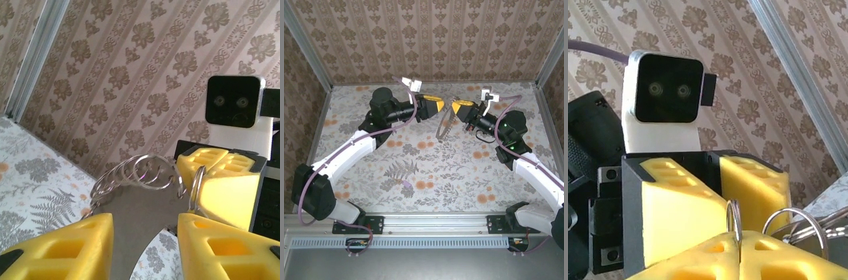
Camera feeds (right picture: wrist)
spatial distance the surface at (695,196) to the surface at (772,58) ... 778 millimetres
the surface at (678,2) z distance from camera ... 768 millimetres
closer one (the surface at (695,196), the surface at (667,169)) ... the surface at (695,196)
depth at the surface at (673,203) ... 126 millimetres
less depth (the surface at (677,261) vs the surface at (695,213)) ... the surface at (677,261)
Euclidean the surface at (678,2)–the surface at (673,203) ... 740 millimetres
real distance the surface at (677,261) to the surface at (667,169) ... 86 millimetres
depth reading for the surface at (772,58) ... 840 millimetres
